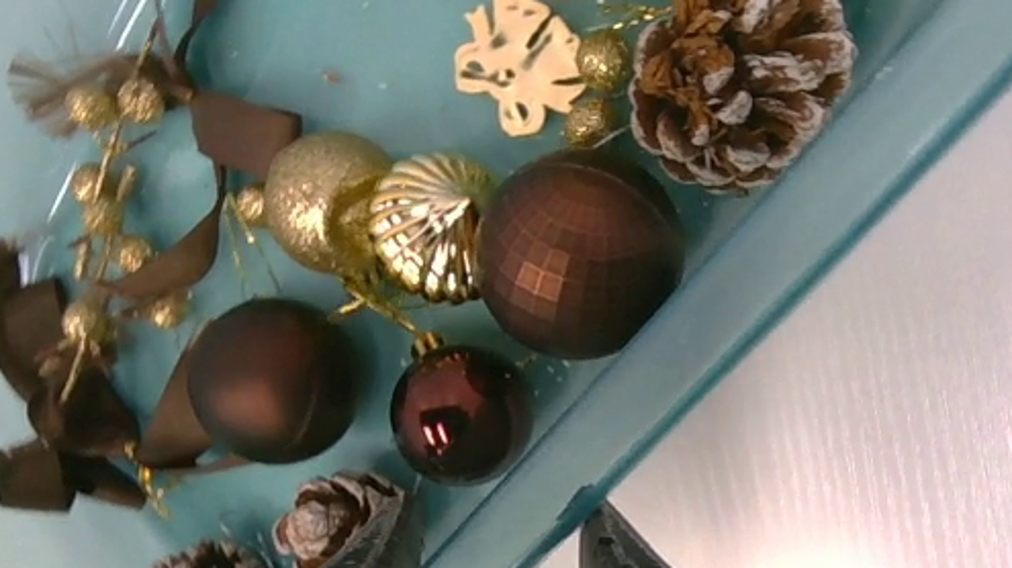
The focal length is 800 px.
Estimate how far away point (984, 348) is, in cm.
17.5
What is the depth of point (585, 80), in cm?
18.9
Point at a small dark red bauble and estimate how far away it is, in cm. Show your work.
Pixel: (458, 413)
Edge pixels: (391, 414), (530, 414)
Apparent size = 530 - 391 = 139 px
Real size ≈ 3.4 cm
Depth = focal length * real size / apparent size = 800 * 3.4 / 139 = 19.6 cm
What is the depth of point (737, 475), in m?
0.20
